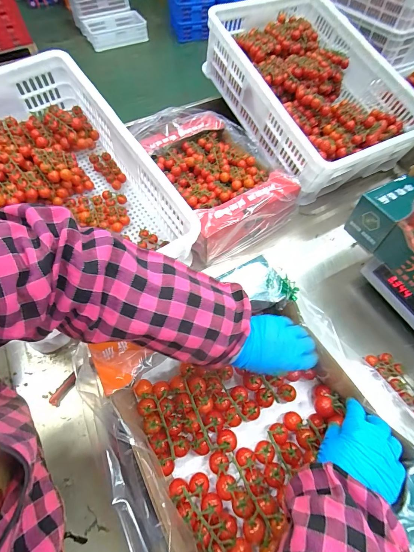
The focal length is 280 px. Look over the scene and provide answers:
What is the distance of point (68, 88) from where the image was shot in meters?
0.683

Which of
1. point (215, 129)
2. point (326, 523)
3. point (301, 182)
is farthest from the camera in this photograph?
point (215, 129)

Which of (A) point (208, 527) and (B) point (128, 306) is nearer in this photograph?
(B) point (128, 306)

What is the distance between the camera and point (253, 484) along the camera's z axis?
0.355m

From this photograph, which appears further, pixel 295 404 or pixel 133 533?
pixel 295 404

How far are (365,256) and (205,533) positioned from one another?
63.7cm

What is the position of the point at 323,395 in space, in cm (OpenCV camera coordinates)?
(16.4, 16.8, 40.7)

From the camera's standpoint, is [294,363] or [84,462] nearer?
[294,363]

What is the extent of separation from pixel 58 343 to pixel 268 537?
1.524 feet

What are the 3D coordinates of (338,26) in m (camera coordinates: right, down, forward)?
(0.402, -0.764, 0.866)

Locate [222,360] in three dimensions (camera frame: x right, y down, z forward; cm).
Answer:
(1.8, 9.6, 32.4)

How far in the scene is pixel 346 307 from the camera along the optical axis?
2.131ft

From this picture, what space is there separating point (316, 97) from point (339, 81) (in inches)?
7.98

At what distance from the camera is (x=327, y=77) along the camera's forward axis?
0.818m

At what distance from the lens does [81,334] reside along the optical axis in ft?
0.980

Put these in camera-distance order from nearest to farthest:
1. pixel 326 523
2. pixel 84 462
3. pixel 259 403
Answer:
pixel 326 523 < pixel 259 403 < pixel 84 462

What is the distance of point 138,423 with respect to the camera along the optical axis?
0.403 meters

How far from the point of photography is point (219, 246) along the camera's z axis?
64.5 cm

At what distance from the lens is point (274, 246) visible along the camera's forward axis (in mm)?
721

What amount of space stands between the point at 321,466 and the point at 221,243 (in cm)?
45.0

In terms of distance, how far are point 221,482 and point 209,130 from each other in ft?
2.621

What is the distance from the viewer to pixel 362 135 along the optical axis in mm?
729

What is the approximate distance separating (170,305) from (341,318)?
0.483 m
